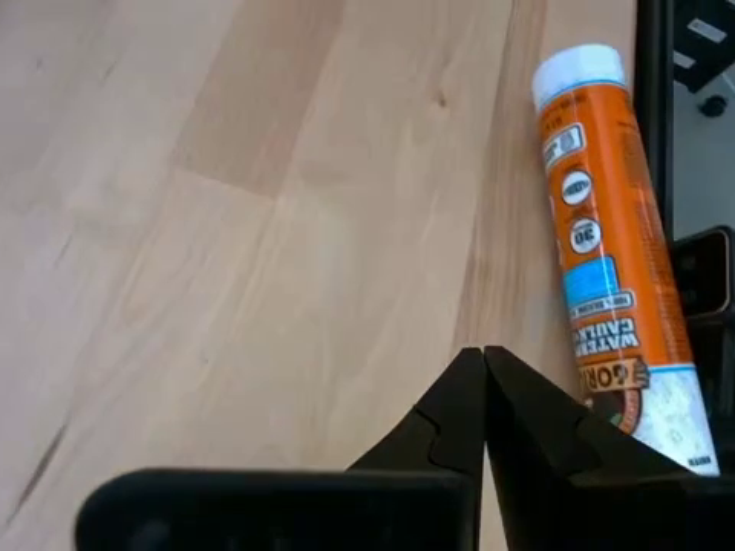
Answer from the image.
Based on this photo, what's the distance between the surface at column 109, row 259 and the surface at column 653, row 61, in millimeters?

370 mm.

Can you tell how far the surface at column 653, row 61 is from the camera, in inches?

13.4 in.

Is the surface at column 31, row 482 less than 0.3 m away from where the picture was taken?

Yep.

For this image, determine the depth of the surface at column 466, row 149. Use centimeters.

28.0 cm.

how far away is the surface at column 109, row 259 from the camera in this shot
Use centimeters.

21.8 cm.

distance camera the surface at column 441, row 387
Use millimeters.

81 mm.

